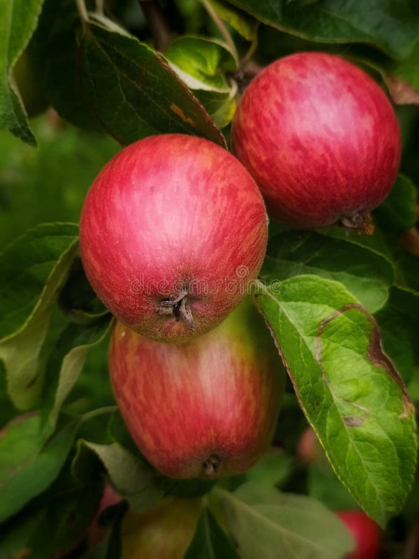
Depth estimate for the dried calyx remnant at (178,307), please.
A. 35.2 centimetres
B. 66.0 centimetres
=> A.
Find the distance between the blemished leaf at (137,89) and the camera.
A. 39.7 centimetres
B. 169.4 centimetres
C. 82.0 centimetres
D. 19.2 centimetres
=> A.
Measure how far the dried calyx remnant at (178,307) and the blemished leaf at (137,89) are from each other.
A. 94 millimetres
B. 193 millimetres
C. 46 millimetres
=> A.
